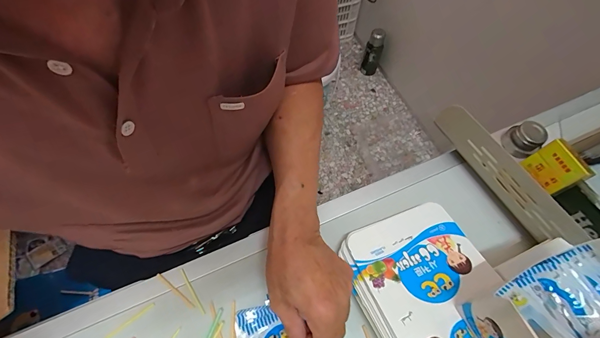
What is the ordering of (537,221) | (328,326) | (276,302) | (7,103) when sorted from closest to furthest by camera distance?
(7,103), (328,326), (276,302), (537,221)

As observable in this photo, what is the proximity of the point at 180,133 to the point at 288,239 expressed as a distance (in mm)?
144

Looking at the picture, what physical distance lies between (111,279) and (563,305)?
521 millimetres

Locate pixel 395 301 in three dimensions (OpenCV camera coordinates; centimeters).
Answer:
(10.3, 14.2, 33.1)

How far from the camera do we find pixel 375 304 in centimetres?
33.6

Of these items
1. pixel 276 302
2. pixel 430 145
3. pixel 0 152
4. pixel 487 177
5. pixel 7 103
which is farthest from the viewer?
pixel 430 145

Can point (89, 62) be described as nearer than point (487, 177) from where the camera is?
Yes

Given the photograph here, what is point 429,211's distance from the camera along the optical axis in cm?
41.1

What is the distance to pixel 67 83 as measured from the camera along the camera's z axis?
0.175 metres

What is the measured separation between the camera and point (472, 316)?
299 mm

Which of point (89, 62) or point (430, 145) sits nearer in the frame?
point (89, 62)

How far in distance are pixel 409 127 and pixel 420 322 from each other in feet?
3.504

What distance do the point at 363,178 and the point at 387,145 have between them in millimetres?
176

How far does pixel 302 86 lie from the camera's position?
0.372 m

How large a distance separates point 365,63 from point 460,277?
1.204 m

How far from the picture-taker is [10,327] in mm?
589

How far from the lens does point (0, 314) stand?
34.5 centimetres

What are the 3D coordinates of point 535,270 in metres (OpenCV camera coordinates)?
(0.231, 0.100, 0.301)

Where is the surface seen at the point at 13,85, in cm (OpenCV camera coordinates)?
(-15.5, -4.5, 16.6)

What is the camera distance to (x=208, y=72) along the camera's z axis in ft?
0.758

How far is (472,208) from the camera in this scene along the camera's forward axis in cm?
45.2

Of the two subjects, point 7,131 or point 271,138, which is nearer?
point 7,131

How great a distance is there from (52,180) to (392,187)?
1.531ft
